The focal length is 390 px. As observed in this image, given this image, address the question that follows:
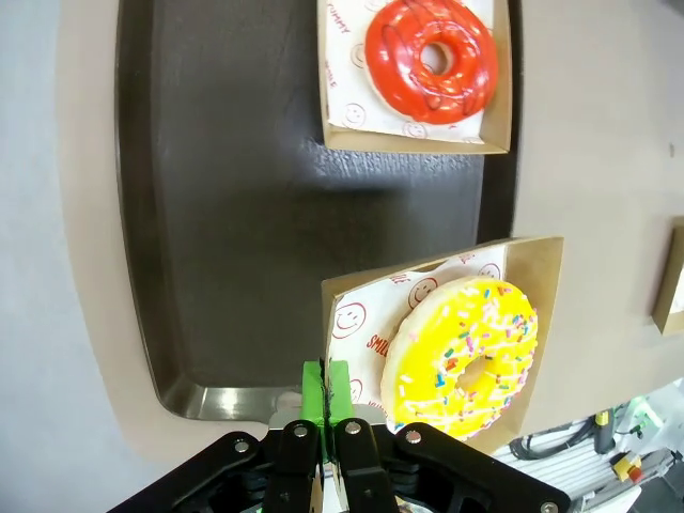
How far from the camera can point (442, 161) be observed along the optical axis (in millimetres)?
283

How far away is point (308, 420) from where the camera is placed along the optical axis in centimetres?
10.3

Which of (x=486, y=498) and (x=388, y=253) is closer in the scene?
(x=486, y=498)

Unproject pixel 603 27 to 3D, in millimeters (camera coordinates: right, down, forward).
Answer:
(262, -232, 261)

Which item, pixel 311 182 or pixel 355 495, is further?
pixel 311 182

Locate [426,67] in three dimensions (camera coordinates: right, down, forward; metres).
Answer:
(0.063, -0.135, 0.238)

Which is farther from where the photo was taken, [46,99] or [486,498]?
[46,99]

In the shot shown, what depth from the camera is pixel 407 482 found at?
94 millimetres

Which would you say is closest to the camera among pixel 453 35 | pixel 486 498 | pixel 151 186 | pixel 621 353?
pixel 486 498

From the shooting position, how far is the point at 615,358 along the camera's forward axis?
39.7 centimetres

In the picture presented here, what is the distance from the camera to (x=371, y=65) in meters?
0.226

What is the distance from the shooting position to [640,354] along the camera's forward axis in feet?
1.336

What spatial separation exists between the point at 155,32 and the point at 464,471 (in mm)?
303

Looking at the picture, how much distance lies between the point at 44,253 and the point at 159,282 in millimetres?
113

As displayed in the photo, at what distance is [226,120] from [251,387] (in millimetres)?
223

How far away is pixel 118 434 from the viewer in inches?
13.30

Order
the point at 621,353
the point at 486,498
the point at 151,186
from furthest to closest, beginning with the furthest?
1. the point at 621,353
2. the point at 151,186
3. the point at 486,498

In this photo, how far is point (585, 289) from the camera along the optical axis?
0.350 metres

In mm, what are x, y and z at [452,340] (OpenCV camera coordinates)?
(50, 32, 159)

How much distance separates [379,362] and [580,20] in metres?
0.353

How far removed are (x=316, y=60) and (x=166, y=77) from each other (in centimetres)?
10.8

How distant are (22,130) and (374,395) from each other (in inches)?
12.94

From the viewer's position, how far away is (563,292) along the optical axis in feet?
1.138
